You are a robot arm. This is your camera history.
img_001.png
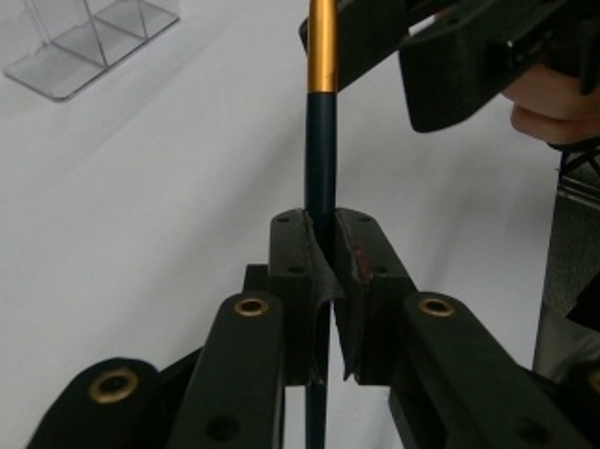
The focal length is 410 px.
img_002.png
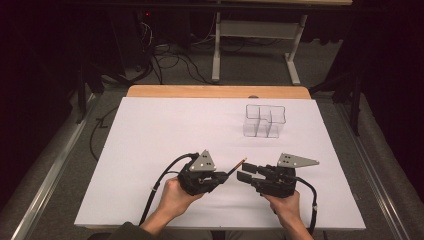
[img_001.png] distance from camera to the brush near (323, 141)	93 millimeters.
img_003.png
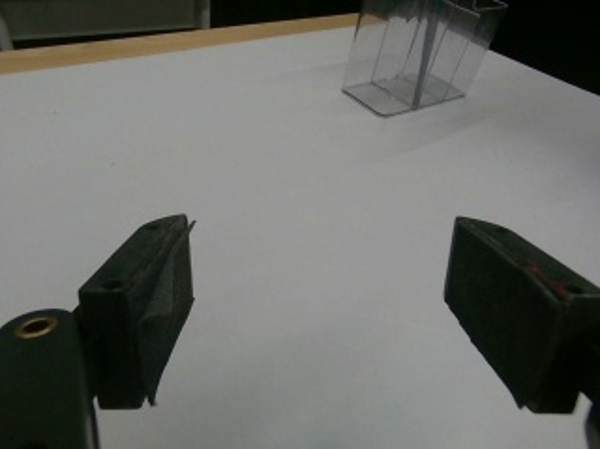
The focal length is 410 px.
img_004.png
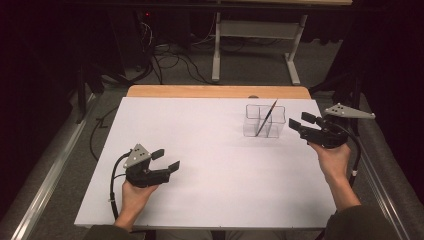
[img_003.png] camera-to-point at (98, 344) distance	67 millimeters.
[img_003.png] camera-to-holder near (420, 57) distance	340 millimeters.
